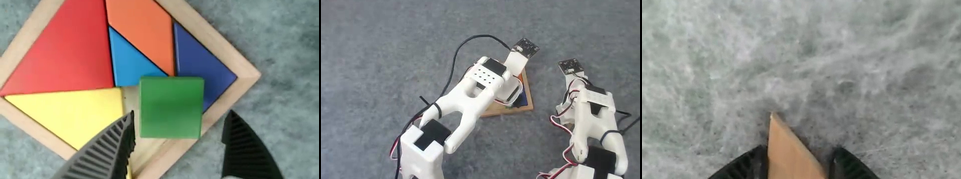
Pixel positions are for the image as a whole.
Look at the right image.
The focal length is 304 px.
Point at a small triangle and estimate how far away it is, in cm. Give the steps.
Position in the image: (787, 177)
Edges: (768, 169), (825, 174)
Size in the image = sqrt((825 - 768)^2 + (174 - 169)^2) = 57 px
True size: about 2.1 cm
Distance = focal length * true size / size in the image = 304 * 2.1 / 57 = 11.2 cm
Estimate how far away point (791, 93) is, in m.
0.110
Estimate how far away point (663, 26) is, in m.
0.101
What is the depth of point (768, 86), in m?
0.108
